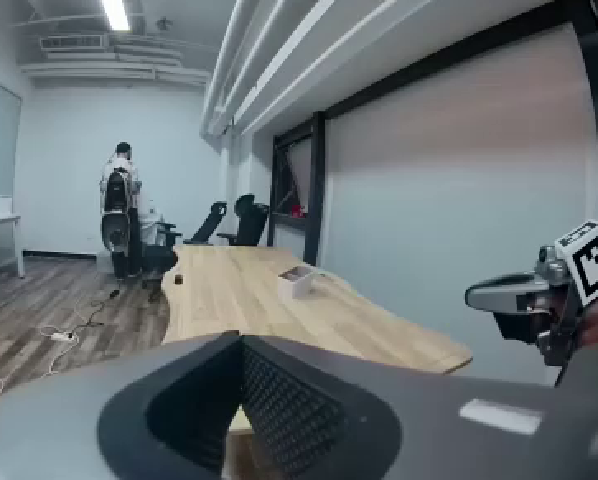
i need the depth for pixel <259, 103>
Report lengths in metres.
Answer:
The depth is 2.205 m.
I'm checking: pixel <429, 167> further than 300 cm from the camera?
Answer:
no
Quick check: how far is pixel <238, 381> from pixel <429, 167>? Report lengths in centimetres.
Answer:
That's roughly 128.4 cm.
